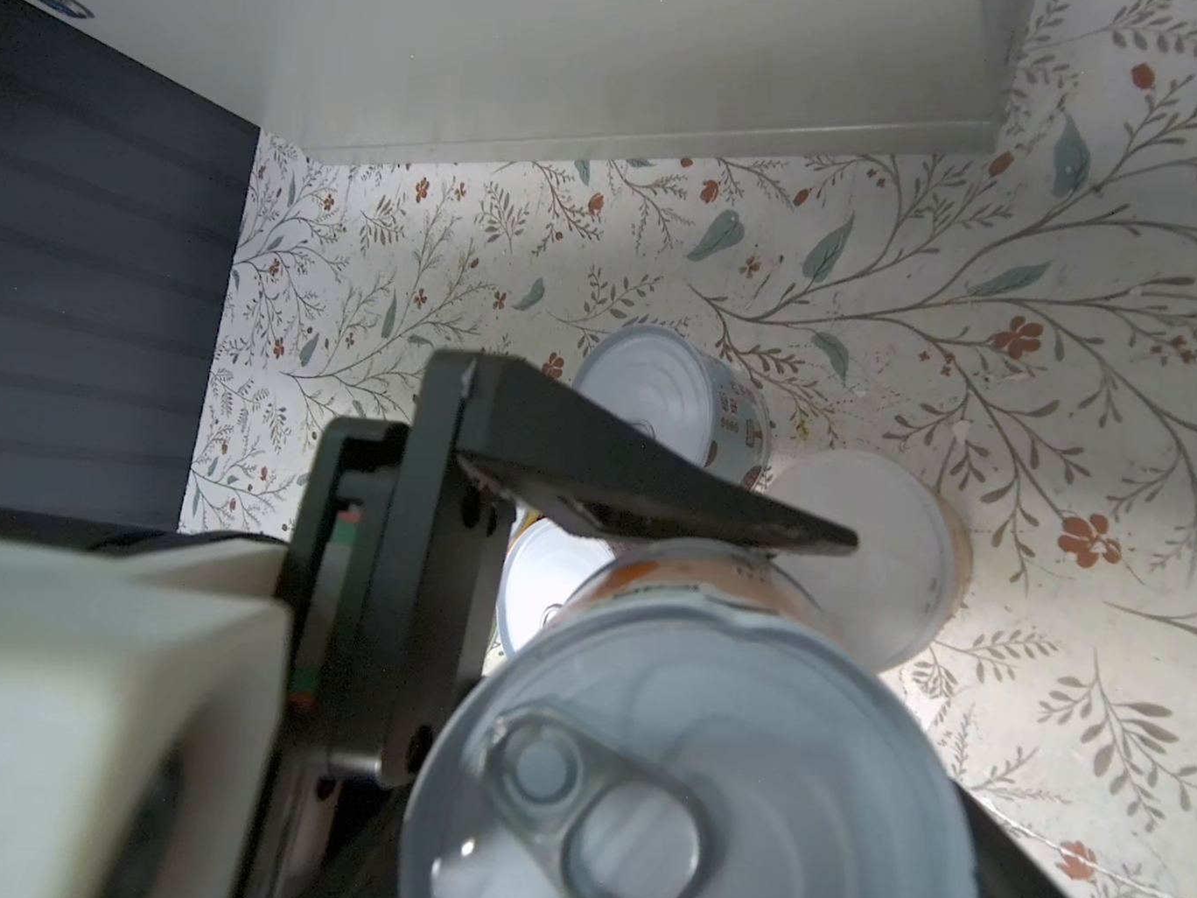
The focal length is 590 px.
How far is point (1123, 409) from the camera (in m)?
0.211
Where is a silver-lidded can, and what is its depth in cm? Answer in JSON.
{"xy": [649, 376], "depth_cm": 24.3}
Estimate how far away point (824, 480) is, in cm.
18.8
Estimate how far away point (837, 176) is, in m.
0.274
